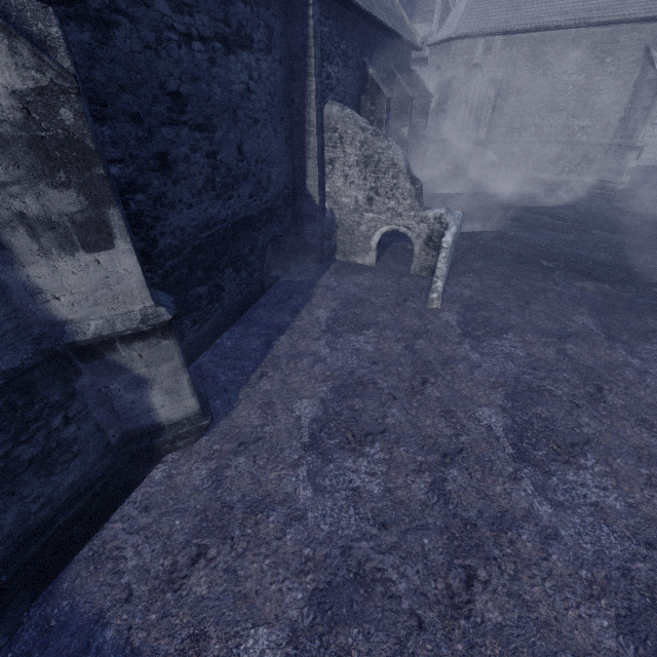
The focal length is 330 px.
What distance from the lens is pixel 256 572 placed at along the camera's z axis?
4.00 metres

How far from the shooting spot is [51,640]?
3525 mm

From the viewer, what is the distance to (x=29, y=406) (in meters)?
3.70

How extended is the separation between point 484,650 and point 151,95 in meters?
8.44

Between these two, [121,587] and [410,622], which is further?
[121,587]

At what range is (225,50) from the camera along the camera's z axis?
6.41 m

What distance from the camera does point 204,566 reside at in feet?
13.3

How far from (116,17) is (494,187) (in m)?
21.7

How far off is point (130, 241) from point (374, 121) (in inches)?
449

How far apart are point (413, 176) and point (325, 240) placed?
3.36 m

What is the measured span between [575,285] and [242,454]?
10.4 m

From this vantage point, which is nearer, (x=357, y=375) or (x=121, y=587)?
(x=121, y=587)

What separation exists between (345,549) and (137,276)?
14.2 ft

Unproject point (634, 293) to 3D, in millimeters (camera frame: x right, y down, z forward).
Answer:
(8789, -1016, 9422)

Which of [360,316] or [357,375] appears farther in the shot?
[360,316]

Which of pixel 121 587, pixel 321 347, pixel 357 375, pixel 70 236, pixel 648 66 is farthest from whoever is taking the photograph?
pixel 648 66

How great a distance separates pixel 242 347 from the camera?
769 centimetres

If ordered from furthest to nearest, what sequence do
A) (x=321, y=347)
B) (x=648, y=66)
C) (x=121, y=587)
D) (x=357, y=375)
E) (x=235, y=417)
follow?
(x=648, y=66) → (x=321, y=347) → (x=357, y=375) → (x=235, y=417) → (x=121, y=587)

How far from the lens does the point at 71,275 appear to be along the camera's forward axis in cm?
374

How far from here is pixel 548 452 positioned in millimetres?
5270

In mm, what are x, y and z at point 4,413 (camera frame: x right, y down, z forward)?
(-3447, 901, 3496)

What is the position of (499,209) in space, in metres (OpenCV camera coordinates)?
(8.67, -6.01, 16.66)

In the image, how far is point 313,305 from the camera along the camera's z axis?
9211 mm
